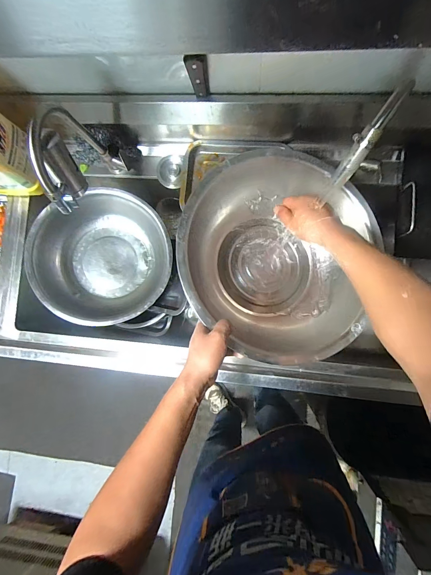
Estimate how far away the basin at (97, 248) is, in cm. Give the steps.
Endpoints: (23, 257), (172, 257)
True span ≈ 38.6 cm
Span in pixels = 172 - 23 = 149 px
Focal length ≈ 280 px
Depth = focal length × true span / span in pixels = 280 × 38.6 / 149 = 72.5 cm
